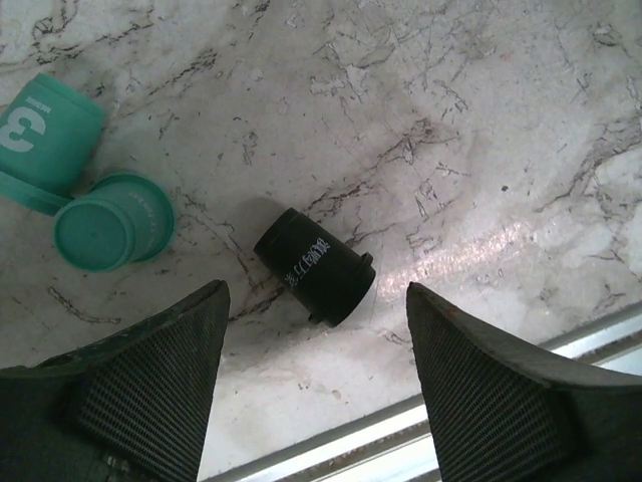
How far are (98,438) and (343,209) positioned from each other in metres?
0.126

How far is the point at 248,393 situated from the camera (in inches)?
7.23

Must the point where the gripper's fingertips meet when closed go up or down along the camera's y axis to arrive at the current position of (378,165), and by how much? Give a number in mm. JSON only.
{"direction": "up", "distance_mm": 51}

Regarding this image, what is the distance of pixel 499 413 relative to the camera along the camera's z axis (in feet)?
0.236

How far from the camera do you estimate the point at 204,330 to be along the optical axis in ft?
0.393

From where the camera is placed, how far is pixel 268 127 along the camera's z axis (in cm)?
16.3

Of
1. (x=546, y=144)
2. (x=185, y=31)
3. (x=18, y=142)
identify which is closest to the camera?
(x=18, y=142)

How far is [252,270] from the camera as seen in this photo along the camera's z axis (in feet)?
0.568

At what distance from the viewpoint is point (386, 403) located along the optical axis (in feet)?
0.628

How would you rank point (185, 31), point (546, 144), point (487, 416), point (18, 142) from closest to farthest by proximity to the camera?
point (487, 416), point (18, 142), point (185, 31), point (546, 144)

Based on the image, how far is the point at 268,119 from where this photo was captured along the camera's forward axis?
0.162 meters

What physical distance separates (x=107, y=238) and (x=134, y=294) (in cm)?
5.2

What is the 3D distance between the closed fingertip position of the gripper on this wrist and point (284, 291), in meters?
0.029

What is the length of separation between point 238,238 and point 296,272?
37mm

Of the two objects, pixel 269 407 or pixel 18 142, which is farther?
pixel 269 407

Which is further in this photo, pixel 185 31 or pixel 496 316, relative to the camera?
pixel 496 316

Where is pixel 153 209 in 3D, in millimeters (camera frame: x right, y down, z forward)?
(-62, -12, 146)

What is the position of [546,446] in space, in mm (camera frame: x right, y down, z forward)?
(35, 31, 60)

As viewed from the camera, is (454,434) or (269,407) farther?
(269,407)

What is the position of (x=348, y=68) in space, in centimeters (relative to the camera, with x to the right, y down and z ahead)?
(1.2, -7.2, 16.2)

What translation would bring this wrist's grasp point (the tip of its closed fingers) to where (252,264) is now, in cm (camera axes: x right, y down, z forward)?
(-2.4, -0.8, 2.3)

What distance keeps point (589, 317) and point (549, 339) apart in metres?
0.023

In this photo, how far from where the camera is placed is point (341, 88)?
0.163m

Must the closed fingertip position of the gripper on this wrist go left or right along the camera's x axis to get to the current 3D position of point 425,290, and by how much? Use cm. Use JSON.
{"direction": "right", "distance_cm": 4.1}

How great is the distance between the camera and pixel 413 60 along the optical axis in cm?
16.3

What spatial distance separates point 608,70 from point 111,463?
22.6 cm

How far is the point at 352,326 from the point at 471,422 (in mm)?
99
